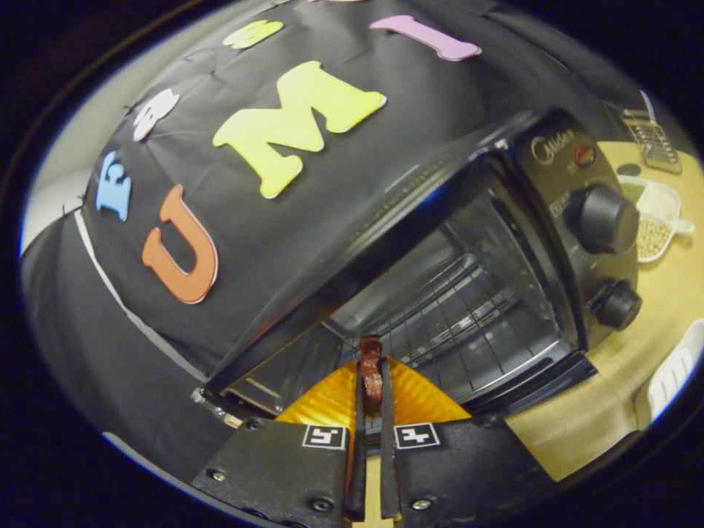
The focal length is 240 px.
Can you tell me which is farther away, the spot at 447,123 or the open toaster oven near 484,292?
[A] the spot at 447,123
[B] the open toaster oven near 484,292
[A]
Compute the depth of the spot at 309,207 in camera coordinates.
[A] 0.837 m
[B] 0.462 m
[B]
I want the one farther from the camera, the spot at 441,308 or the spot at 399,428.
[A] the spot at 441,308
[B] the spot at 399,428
[A]
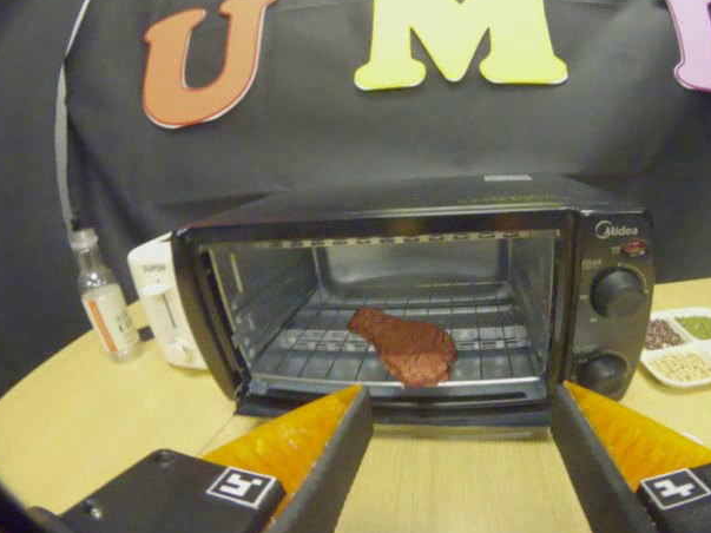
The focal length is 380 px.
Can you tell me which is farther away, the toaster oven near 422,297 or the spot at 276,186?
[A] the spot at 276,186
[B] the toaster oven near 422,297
[A]
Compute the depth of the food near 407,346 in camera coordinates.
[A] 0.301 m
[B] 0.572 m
[A]
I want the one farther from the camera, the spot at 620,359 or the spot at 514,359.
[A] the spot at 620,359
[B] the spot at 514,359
[B]
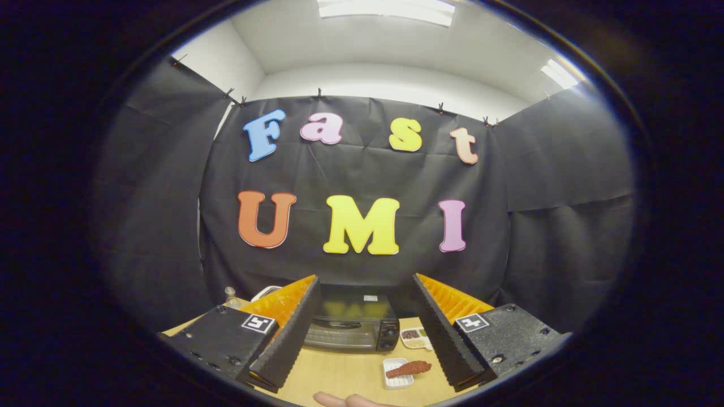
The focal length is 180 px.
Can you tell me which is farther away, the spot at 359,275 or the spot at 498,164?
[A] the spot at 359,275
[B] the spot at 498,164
[B]
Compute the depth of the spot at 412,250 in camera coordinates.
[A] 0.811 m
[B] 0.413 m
[A]
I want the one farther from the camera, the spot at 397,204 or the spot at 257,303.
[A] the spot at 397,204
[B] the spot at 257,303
[A]
